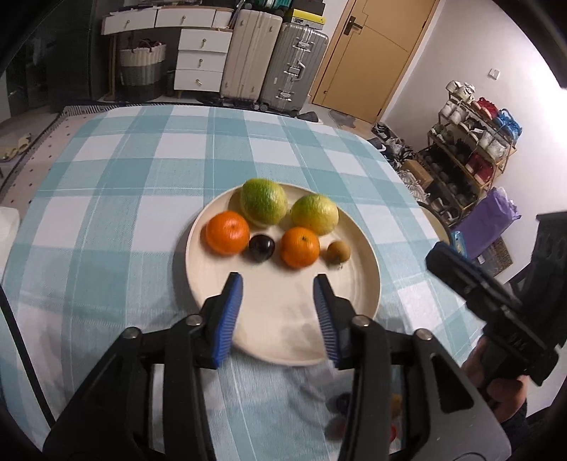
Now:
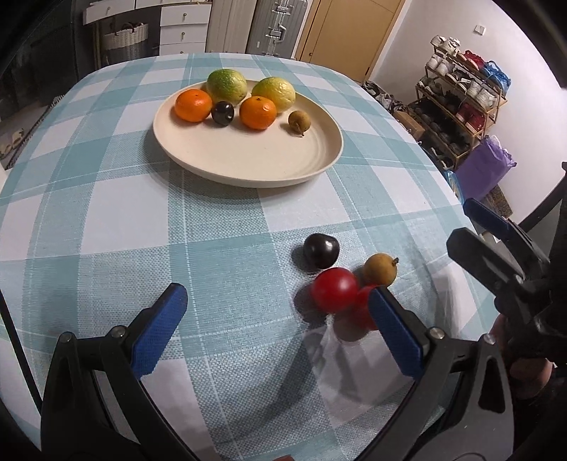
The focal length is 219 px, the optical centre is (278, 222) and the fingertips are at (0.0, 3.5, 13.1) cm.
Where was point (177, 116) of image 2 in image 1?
[209, 246]
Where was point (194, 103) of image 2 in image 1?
[229, 235]
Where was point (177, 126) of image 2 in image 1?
[209, 257]
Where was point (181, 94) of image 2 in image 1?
[215, 218]
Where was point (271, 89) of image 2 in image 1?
[316, 218]
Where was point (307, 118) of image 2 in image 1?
[348, 251]
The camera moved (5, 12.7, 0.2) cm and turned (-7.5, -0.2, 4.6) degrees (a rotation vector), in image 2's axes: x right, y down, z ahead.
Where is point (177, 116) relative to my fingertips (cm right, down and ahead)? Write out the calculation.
In image 1: (209, 246)
Lens distortion: too large to triangulate
Depth by eye ≈ 22.5 cm
Right of the camera ≈ -12.5 cm
Down from the camera ≈ -13.0 cm
Offset = (right, down, depth) - fingertips = (-12.5, -13.0, 22.5) - (0.0, 3.5, 13.1) = (-12.5, -16.5, 9.4) cm
Between the fingers? no
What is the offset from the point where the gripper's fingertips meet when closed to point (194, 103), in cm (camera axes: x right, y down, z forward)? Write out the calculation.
In image 1: (229, 235)
Lens distortion: too large to triangulate
Depth by eye ≈ 21.0 cm
Right of the camera ≈ -9.6 cm
Down from the camera ≈ -13.6 cm
Offset = (right, down, depth) - fingertips = (-9.6, -13.6, 21.0) - (0.0, 3.5, 13.1) = (-9.6, -17.1, 7.9) cm
Between the fingers? no
